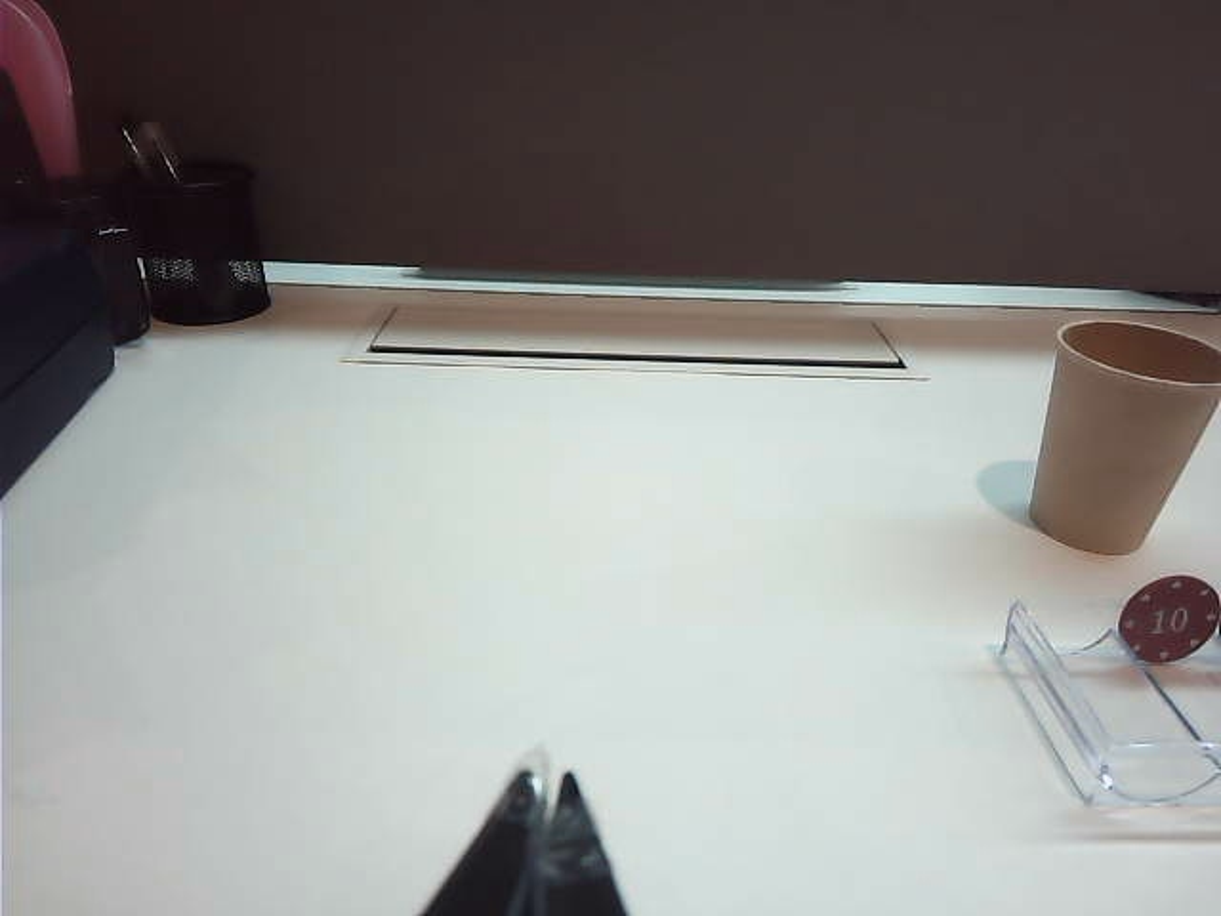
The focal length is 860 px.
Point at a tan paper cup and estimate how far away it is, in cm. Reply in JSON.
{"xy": [1134, 386], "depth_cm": 36.2}
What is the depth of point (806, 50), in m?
0.603
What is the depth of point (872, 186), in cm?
65.3
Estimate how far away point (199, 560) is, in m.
0.381
